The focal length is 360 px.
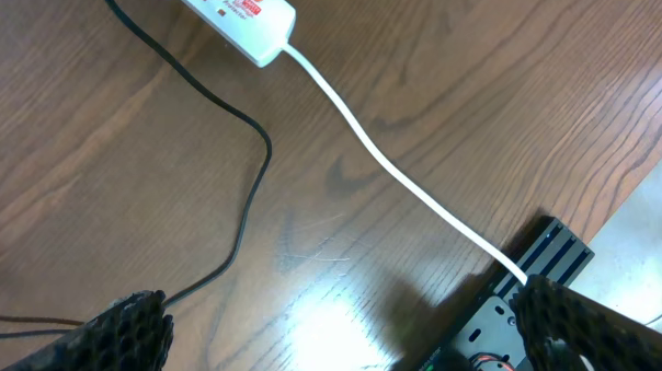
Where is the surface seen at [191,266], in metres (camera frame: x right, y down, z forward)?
(-0.142, 0.082, 0.359)

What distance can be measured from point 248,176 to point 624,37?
17.21 inches

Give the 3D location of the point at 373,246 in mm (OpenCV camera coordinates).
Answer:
(44, 64, 372)

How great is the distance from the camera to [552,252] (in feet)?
1.207

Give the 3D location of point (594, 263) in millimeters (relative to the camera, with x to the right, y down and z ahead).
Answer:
(290, 86, 388)

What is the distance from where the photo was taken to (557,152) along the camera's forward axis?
385 mm

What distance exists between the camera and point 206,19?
0.340m

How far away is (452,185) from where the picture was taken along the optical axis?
37.7cm

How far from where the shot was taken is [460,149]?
0.378 m

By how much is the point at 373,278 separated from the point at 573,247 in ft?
0.696

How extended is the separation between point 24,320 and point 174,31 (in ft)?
1.067

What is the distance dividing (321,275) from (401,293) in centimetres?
8.7

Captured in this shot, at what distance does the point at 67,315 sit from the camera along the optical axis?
0.351 m

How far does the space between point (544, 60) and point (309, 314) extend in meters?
0.371

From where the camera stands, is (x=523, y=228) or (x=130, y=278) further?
(x=523, y=228)

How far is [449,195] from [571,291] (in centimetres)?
30.8

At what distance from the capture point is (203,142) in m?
0.361

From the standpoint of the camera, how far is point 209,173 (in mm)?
361

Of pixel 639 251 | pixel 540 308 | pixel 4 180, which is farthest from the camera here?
pixel 639 251

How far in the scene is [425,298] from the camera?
0.375m

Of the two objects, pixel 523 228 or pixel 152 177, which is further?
pixel 523 228

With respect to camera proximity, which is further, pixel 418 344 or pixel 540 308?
pixel 418 344

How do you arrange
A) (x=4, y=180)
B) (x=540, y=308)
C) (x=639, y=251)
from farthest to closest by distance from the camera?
(x=639, y=251) → (x=4, y=180) → (x=540, y=308)
